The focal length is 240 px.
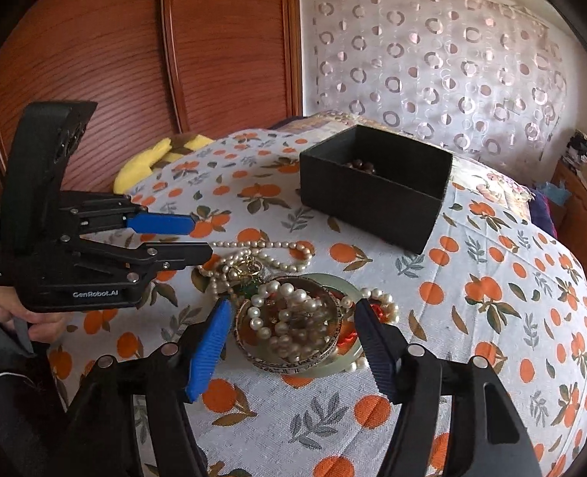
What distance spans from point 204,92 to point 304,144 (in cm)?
71.6

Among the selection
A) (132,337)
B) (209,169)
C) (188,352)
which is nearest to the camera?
(188,352)

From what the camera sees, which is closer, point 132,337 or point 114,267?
point 114,267

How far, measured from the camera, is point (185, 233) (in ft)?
0.636

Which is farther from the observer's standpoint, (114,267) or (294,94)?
(294,94)

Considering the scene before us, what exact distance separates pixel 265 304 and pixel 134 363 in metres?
0.083

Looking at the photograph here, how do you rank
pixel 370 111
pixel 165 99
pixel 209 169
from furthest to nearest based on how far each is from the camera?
pixel 370 111 → pixel 165 99 → pixel 209 169

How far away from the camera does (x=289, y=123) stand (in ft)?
3.697

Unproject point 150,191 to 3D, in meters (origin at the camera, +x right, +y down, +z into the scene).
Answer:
(-0.204, -0.068, 0.286)

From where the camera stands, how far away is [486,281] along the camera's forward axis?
0.504ft

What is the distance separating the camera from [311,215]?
0.738ft

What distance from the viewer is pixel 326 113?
4.296 feet

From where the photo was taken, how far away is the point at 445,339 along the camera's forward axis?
0.409ft

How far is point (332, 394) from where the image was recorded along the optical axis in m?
0.110

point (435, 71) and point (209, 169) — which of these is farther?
point (435, 71)

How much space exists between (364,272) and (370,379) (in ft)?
0.268

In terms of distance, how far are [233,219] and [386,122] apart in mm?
2064

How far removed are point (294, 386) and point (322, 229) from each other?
0.135 metres

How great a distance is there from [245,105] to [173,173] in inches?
33.90

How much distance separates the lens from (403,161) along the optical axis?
0.249m

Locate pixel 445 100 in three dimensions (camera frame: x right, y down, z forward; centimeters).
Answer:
(121.6, -111.0, 134.7)

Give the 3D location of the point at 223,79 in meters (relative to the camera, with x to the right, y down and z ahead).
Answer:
(-0.299, -0.691, 0.815)

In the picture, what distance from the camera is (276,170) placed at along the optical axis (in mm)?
298
